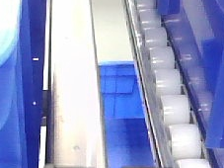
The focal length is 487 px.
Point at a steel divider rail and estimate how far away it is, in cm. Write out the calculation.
Location: (75, 67)
Edges: (51, 49), (95, 45)
Apparent size = √((95 − 51)² + (49 − 45)²) = 44 px
Real size ≈ 3.6 cm
Depth = focal length × real size / apparent size = 487 × 3.6 / 44 = 39.8 cm
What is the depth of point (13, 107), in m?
0.181
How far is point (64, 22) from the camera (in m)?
0.417
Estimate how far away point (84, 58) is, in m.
0.381
